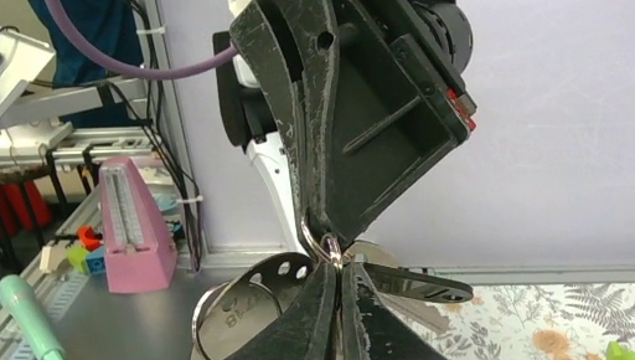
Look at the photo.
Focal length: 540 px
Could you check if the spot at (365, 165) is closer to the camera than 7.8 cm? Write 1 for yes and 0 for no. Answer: 0
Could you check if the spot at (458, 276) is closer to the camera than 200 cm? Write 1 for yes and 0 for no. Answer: 1
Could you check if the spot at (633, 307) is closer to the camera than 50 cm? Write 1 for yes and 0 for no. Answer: 0
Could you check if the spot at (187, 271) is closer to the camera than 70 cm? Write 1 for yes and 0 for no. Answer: 0
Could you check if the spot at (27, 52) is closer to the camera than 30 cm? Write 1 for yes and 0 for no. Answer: 0
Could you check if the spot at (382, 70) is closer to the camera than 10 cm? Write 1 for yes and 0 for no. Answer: 0
